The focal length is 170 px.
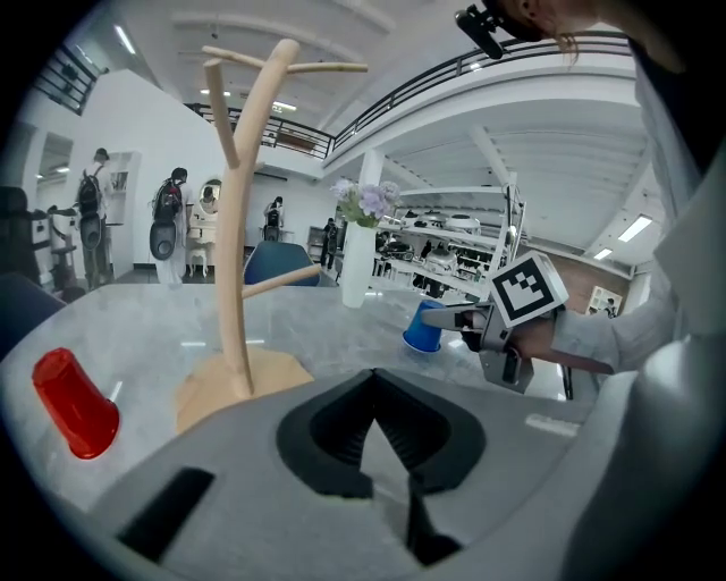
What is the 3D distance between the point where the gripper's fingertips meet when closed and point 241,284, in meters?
0.120

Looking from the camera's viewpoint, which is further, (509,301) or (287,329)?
(287,329)

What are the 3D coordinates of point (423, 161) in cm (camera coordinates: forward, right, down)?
(269.7, 102.6, -230.5)

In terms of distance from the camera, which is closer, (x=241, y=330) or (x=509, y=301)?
(x=241, y=330)

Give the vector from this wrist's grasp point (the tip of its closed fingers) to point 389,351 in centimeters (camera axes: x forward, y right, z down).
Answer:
(18.9, 3.1, 6.7)

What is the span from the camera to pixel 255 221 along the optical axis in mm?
4144

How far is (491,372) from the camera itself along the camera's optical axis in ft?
0.603

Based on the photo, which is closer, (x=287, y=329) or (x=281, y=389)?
(x=281, y=389)

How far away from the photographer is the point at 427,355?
0.302 metres

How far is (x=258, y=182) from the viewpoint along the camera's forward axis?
377.9 cm

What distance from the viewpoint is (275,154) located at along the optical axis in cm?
321.0

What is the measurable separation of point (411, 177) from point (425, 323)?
4025 mm

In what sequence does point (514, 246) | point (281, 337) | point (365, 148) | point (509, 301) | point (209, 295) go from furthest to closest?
point (365, 148) → point (514, 246) → point (209, 295) → point (281, 337) → point (509, 301)

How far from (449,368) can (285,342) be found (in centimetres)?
28.8

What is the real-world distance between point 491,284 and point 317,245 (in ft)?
19.088

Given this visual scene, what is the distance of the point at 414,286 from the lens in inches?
101.99

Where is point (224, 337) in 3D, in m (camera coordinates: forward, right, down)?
(0.116, -0.122, 0.044)

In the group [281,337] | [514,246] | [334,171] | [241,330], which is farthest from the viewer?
[334,171]

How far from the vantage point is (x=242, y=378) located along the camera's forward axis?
0.431 ft

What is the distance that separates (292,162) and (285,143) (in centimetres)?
70.0

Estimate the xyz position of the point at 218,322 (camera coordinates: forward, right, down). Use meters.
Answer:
(0.248, -0.272, 0.068)

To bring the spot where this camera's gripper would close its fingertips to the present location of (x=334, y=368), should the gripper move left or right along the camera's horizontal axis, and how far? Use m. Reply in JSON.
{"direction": "left", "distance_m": 0.058}

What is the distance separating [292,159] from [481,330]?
16.451 feet

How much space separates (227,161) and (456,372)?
39.1cm

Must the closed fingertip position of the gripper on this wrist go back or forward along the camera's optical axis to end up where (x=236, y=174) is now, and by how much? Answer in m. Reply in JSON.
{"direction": "back", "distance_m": 0.024}

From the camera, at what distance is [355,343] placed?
302 millimetres

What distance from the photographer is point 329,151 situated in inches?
159.31
